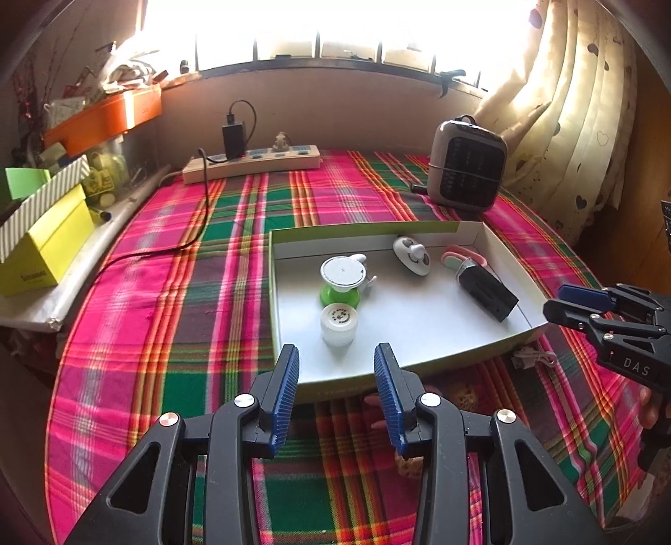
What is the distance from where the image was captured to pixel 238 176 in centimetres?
40.4

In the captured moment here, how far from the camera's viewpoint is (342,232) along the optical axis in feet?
0.789

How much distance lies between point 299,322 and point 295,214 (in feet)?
0.534

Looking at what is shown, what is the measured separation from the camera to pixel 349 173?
0.423 meters

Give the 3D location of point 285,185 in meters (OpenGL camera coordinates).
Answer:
(-0.076, 0.154, -0.372)

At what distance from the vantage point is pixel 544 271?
0.888 feet

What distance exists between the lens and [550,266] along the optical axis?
28.1 cm

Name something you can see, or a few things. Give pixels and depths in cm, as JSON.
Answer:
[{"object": "white jar", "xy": [339, 325], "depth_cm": 17.6}, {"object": "white tray", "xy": [420, 331], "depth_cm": 19.8}]

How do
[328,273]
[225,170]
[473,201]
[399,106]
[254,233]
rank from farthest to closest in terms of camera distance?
[399,106]
[225,170]
[473,201]
[254,233]
[328,273]

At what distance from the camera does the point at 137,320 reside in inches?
7.38

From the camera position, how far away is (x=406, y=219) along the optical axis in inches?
12.54

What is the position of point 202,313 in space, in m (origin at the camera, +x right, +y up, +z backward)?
(-0.114, -0.024, -0.201)

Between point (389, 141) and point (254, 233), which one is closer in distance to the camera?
point (254, 233)

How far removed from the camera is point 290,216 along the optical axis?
30.6 cm

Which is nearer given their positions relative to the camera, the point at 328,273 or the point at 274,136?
the point at 328,273

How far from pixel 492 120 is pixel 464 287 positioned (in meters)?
0.536

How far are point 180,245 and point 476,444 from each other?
31.6 cm

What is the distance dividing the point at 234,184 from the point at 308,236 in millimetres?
237
